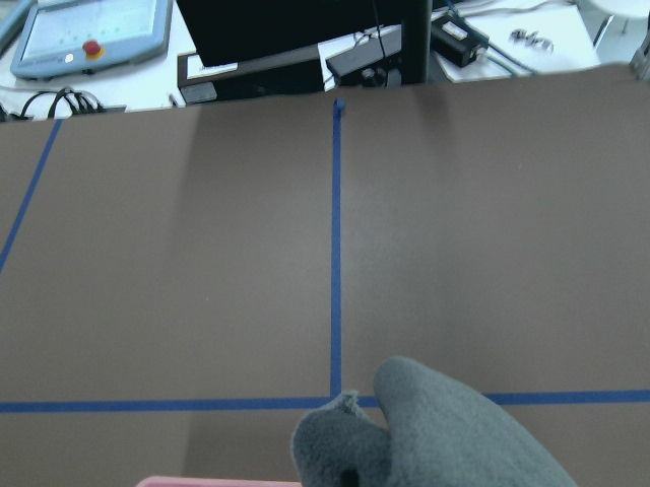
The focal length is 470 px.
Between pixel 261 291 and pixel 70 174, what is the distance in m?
0.327

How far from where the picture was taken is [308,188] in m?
0.554

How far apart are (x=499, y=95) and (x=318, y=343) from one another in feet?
1.240

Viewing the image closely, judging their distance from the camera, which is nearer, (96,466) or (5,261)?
(96,466)

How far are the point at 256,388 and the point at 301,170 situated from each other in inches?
10.15

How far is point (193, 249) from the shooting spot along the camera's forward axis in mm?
534

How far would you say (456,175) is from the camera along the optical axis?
1.752 feet

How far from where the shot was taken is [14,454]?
17.56 inches

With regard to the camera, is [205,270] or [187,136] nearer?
[205,270]

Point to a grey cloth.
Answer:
[447, 435]

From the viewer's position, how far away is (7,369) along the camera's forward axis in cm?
49.1

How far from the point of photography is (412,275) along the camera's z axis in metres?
0.483

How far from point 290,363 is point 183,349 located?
0.113 m

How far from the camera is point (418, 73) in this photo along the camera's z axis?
61.1 cm

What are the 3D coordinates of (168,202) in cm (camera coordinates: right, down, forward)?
(-19.3, -4.8, 57.2)

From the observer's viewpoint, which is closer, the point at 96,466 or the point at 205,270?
the point at 96,466

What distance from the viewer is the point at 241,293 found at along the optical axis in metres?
0.499

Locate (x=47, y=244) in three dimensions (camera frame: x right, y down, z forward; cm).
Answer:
(-33.7, 0.2, 56.6)
